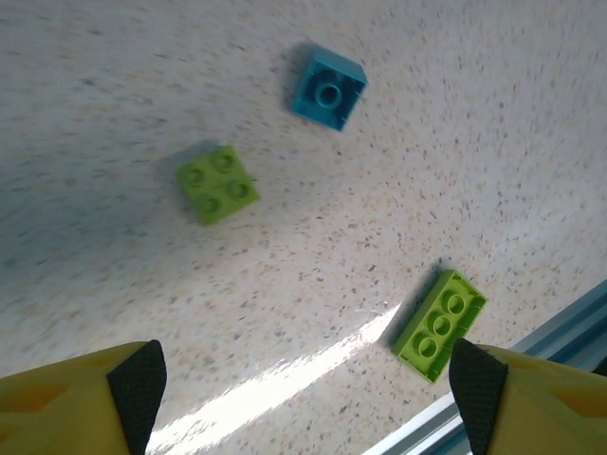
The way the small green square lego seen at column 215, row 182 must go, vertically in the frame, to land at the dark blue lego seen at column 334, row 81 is up.
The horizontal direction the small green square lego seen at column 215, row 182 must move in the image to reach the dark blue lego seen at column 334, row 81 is right.
